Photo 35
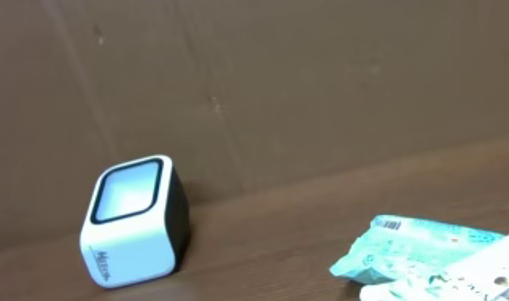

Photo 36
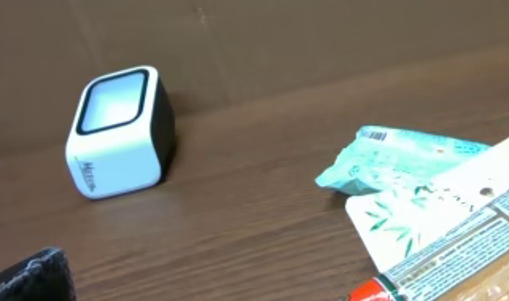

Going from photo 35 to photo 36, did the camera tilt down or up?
down

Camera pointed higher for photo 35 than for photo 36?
yes

